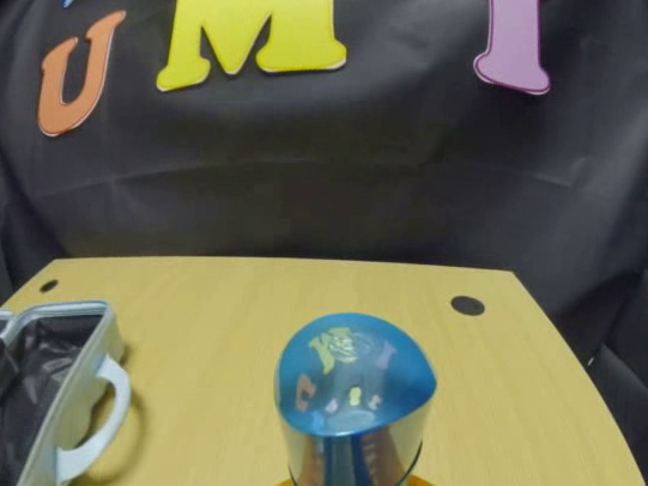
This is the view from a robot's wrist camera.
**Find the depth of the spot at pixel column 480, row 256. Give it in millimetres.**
~651mm

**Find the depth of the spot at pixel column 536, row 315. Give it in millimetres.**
~496mm

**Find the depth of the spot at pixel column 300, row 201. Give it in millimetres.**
~653mm

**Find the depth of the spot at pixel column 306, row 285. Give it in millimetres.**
~585mm

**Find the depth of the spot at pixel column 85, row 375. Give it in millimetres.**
~293mm

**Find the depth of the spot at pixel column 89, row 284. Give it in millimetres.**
~627mm

